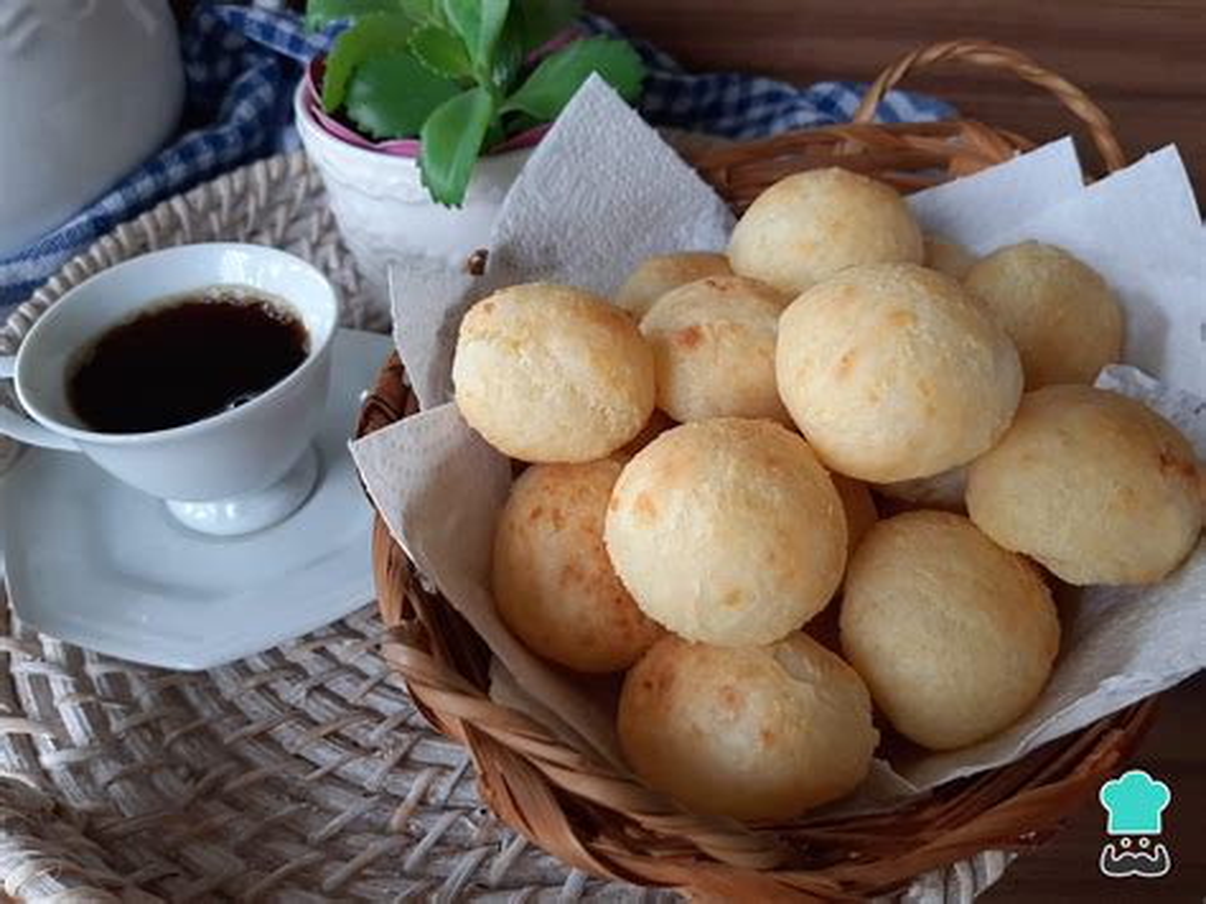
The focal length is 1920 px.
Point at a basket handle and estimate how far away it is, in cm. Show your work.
Location: (1008, 64)
Opposite edges: (891, 64), (1113, 126)
Size in the image = √((1113 - 891)² + (126 - 64)²) = 230 px
True size ≈ 5.9 cm
Distance = focal length · true size / size in the image = 1920 · 5.9 / 230 = 49.3 cm
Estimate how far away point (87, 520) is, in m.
0.489
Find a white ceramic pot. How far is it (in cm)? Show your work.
Location: (400, 202)
Opposite edges: (306, 151), (489, 230)
Size in the image = √((489 - 306)² + (230 - 151)²) = 199 px
True size ≈ 5.4 cm
Distance = focal length · true size / size in the image = 1920 · 5.4 / 199 = 52.1 cm
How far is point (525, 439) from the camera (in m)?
0.414
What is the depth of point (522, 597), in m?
0.414
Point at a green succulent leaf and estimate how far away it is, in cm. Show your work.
Location: (573, 75)
Opposite edges: (502, 108), (637, 57)
Size in the image = √((637 - 502)² + (108 - 57)²) = 144 px
True size ≈ 3.8 cm
Distance = focal length · true size / size in the image = 1920 · 3.8 / 144 = 50.7 cm
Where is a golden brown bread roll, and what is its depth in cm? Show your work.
Location: (746, 727)
Opposite edges: (619, 716), (876, 737)
Size in the image = √((876 - 619)² + (737 - 716)²) = 258 px
True size ≈ 5.2 cm
Distance = focal length · true size / size in the image = 1920 · 5.2 / 258 = 38.7 cm
